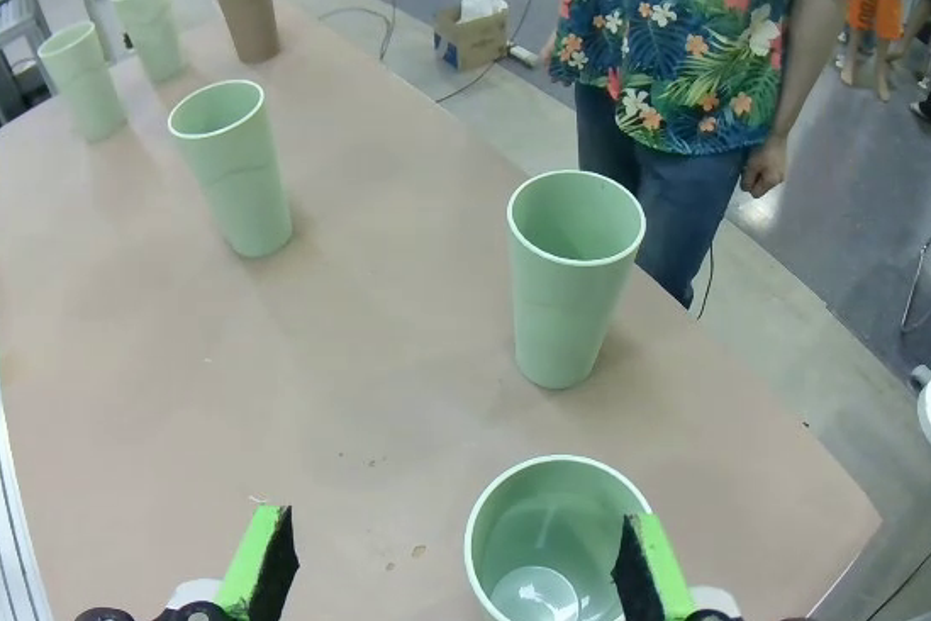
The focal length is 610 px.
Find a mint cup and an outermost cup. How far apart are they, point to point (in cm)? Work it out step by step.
Mint cup: at (229, 133), depth ~ 47.5 cm
Outermost cup: at (575, 221), depth ~ 42.1 cm
Difference across the image ~ 28.4 cm
Depth difference = 47.5 - 42.1 = 5.4 cm
Distance = sqrt(difference across the image**2 + depth difference**2) = sqrt(28.4**2 + 5.4**2) = 28.9 cm
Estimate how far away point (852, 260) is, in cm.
168.3
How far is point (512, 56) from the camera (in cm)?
245.2
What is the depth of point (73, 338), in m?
0.568
